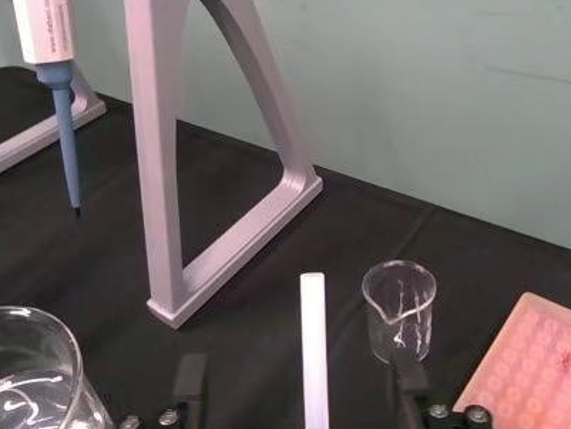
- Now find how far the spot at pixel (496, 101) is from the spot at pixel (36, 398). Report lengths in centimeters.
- 56.2cm
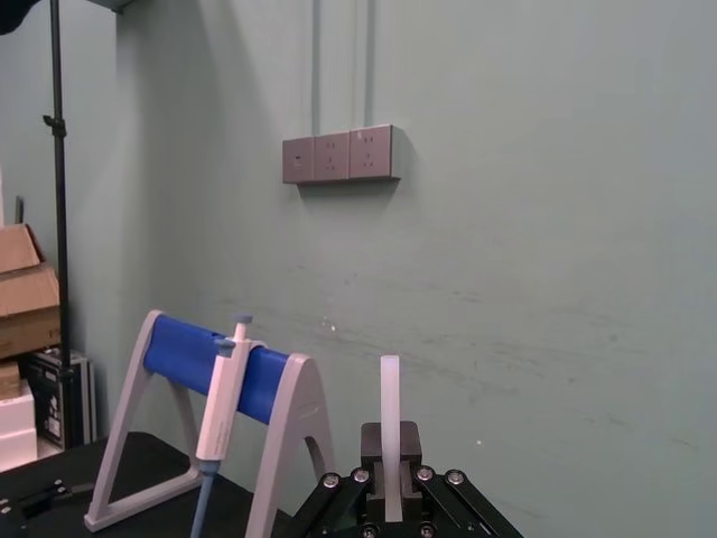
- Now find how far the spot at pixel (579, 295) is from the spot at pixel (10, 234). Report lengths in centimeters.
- 175.3cm
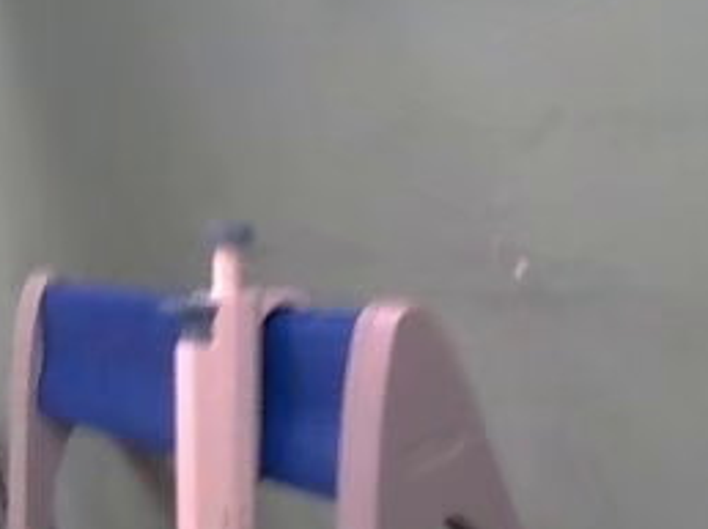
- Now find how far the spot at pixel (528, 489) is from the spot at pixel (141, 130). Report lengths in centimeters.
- 56.8cm
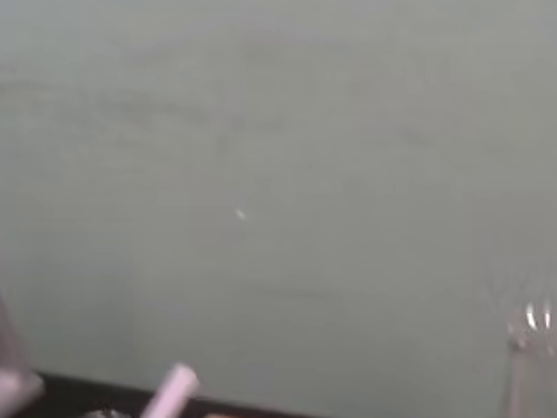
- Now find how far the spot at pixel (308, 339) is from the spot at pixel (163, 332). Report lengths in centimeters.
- 18.3cm
